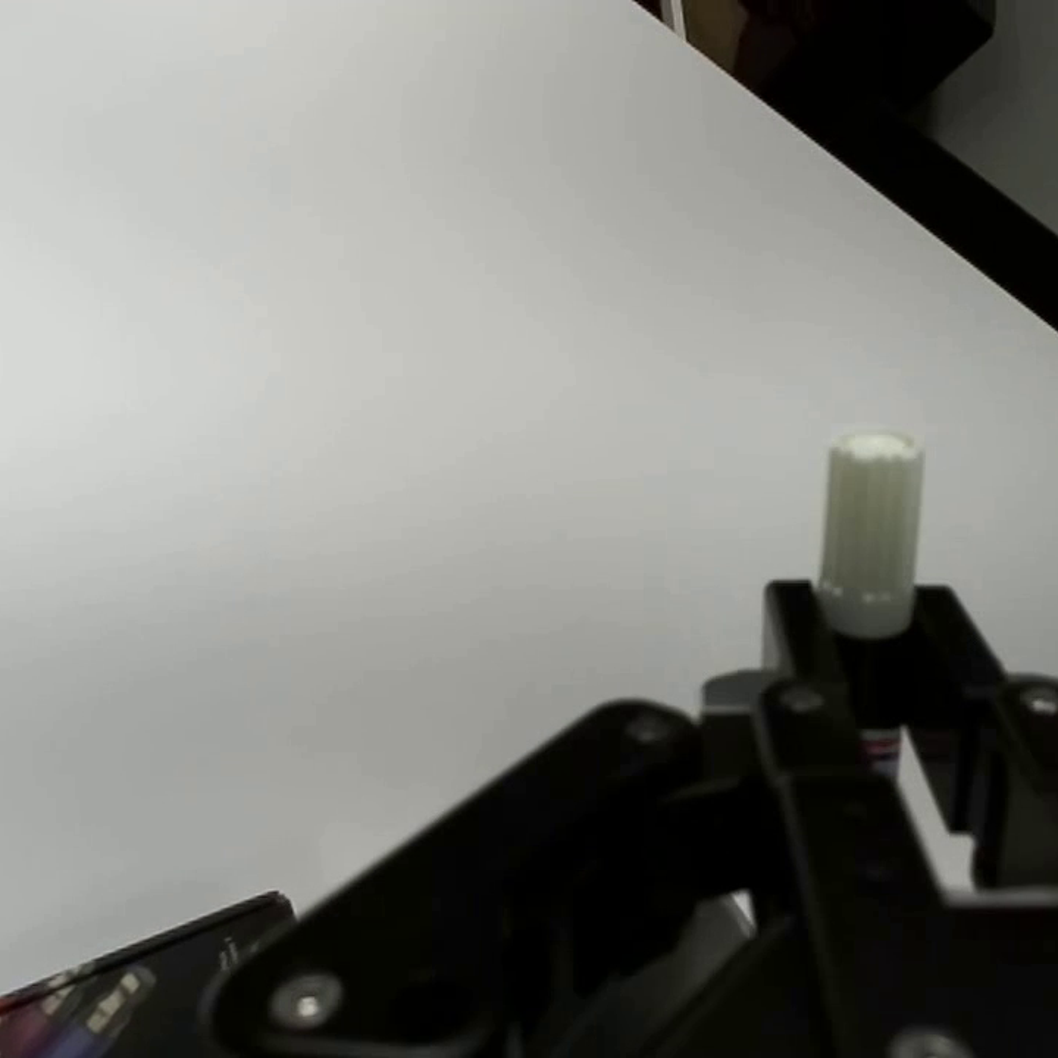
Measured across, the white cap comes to 14 mm.
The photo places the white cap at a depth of 161 mm.
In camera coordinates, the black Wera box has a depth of 284 mm.
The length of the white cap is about 31 mm.
